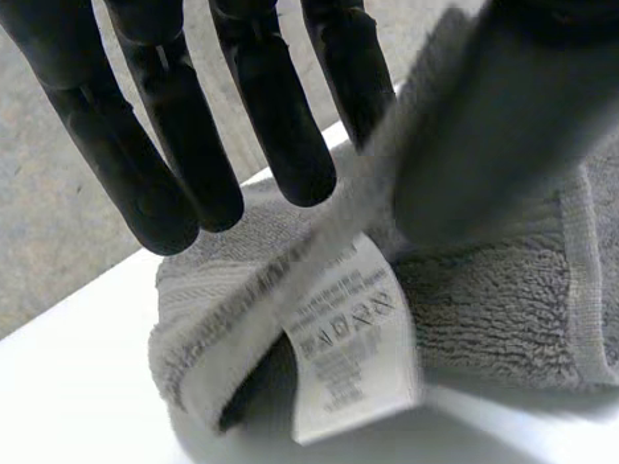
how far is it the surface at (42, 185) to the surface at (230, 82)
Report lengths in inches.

About 10.4 inches.

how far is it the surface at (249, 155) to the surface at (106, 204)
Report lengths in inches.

About 7.7 inches.

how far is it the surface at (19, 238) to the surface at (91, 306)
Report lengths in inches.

About 5.8 inches.

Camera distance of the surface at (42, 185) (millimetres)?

Estimated at 599 millimetres.

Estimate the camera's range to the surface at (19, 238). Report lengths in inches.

Depth: 23.3 inches.

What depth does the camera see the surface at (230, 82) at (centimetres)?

About 69.0 centimetres.

